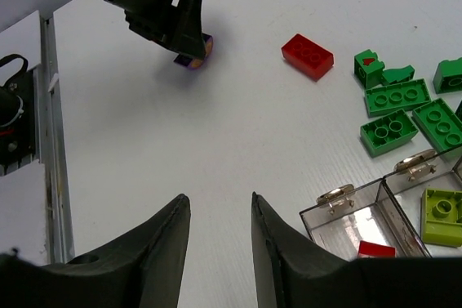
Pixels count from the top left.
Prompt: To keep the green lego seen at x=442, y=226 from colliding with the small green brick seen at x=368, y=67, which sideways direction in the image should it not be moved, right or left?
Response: left

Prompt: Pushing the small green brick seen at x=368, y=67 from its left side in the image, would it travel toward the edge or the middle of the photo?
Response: the edge

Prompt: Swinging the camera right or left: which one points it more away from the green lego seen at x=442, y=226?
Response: left

